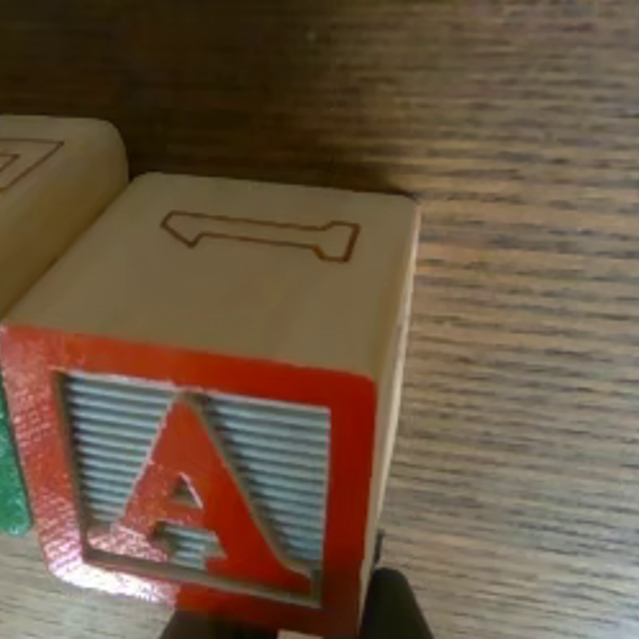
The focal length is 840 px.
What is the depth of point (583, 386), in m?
0.089
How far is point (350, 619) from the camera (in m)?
0.072
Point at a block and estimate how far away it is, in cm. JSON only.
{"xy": [201, 345], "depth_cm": 6.1}
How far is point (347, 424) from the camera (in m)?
0.061
